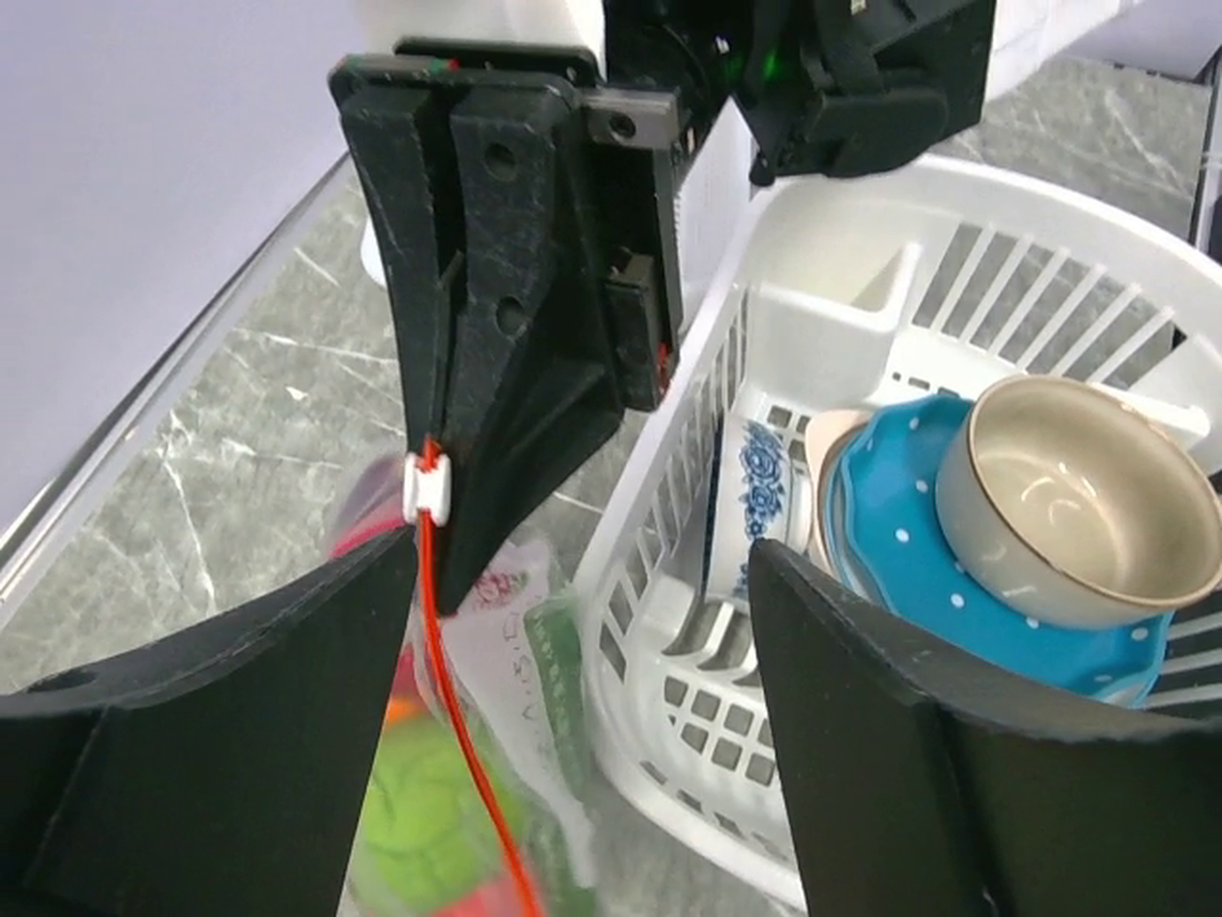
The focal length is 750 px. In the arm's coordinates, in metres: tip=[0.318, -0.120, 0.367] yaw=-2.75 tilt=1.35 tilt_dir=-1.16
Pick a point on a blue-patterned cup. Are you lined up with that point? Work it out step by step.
Blue-patterned cup: pixel (760, 495)
Going straight down, the gripper lands at: (646, 741)
Gap right in the image ≈ 0.067 m
Gap up in the image ≈ 0.117 m
Image right, in the arm's axes = (cos(yaw), sin(yaw)) = (cos(-2.75), sin(-2.75)) = (-0.924, -0.382)
Image up, in the arm's axes = (-sin(yaw), cos(yaw)) = (0.382, -0.924)
Move = gap right × image right + gap up × image up = 0.067 × (-0.924, -0.382) + 0.117 × (0.382, -0.924) = (-0.017, -0.134) m
Target = tip + move = (0.318, -0.120) + (-0.017, -0.134) = (0.301, -0.254) m
Length of the move = √((-0.017)² + (-0.134)²) = 0.135 m
Lined up (within 0.02 m)? 0.135 ≥ 0.02, so no
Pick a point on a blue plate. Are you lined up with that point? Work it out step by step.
Blue plate: pixel (888, 467)
Going straight down, the gripper lands at: (646, 741)
Gap right in the image ≈ 0.149 m
Gap up in the image ≈ 0.152 m
Image right, in the arm's axes = (cos(yaw), sin(yaw)) = (cos(-2.75), sin(-2.75)) = (-0.924, -0.382)
Image up, in the arm's axes = (-sin(yaw), cos(yaw)) = (0.382, -0.924)
Move = gap right × image right + gap up × image up = 0.149 × (-0.924, -0.382) + 0.152 × (0.382, -0.924) = (-0.080, -0.197) m
Target = tip + move = (0.318, -0.120) + (-0.080, -0.197) = (0.238, -0.317) m
Length of the move = √((-0.080)² + (-0.197)²) = 0.213 m
Lined up (within 0.02 m)? 0.213 ≥ 0.02, so no
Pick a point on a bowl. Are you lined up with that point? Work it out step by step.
Bowl: pixel (1075, 511)
Going straight down, the gripper lands at: (646, 741)
Gap right in the image ≈ 0.262 m
Gap up in the image ≈ 0.130 m
Image right, in the arm's axes = (cos(yaw), sin(yaw)) = (cos(-2.75), sin(-2.75)) = (-0.924, -0.382)
Image up, in the arm's axes = (-sin(yaw), cos(yaw)) = (0.382, -0.924)
Move = gap right × image right + gap up × image up = 0.262 × (-0.924, -0.382) + 0.130 × (0.382, -0.924) = (-0.192, -0.220) m
Target = tip + move = (0.318, -0.120) + (-0.192, -0.220) = (0.126, -0.340) m
Length of the move = √((-0.192)² + (-0.220)²) = 0.292 m
Lined up (within 0.02 m)? 0.292 ≥ 0.02, so no
